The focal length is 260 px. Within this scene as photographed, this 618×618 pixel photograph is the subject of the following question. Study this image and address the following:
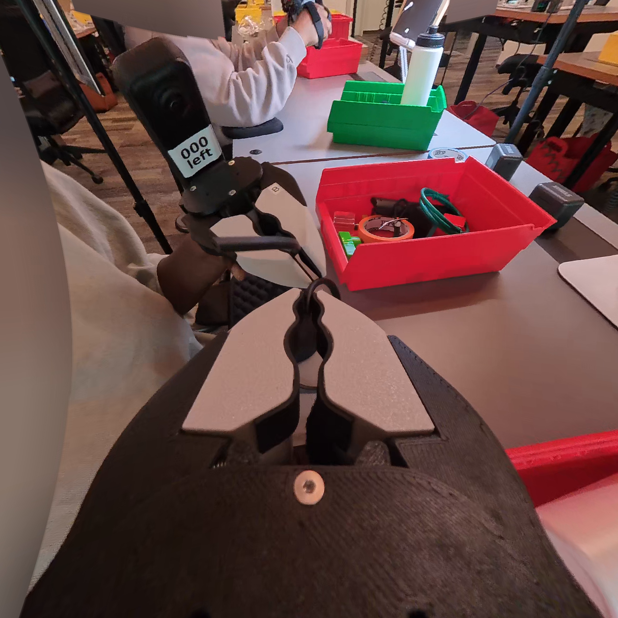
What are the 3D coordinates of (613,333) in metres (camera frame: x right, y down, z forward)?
(0.425, 0.034, 0.361)

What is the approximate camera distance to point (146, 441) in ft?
0.20

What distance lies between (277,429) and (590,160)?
6.193ft

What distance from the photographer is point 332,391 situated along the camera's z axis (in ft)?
0.24

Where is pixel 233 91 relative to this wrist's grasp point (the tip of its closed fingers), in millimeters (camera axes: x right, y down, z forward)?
(-206, -587, 566)

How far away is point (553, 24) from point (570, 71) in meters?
0.55

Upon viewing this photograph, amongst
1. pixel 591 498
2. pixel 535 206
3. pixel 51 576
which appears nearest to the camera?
pixel 51 576

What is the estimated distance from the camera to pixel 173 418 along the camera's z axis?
0.07 m

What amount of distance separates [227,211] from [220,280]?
37.2 centimetres

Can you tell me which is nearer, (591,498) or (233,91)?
(591,498)

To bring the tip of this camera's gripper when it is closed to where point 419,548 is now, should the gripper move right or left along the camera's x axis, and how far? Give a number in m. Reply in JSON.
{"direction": "right", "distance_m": 0.019}

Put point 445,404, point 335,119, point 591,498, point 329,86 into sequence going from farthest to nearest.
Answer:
point 329,86, point 335,119, point 591,498, point 445,404

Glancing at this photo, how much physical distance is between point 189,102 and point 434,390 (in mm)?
223

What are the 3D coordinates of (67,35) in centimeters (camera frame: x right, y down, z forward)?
(-48.3, -54.6, 51.9)

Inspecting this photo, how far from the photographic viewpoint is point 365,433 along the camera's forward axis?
0.214ft

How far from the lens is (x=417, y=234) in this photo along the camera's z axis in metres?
0.49

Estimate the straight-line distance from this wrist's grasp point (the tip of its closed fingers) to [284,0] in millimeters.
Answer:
1026

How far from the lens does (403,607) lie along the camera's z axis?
3.7 centimetres

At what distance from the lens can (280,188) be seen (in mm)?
201

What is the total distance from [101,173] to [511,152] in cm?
287.7

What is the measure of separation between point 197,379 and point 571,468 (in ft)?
1.19

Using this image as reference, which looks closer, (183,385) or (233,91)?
(183,385)

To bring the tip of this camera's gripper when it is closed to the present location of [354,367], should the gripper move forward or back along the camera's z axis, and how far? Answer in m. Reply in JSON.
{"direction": "back", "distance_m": 0.063}

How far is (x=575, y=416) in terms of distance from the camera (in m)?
0.30

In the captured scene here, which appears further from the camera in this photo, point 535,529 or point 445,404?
point 445,404

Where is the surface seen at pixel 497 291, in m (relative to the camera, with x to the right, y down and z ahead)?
(0.298, -0.028, 0.410)

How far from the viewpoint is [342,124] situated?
27.99 inches
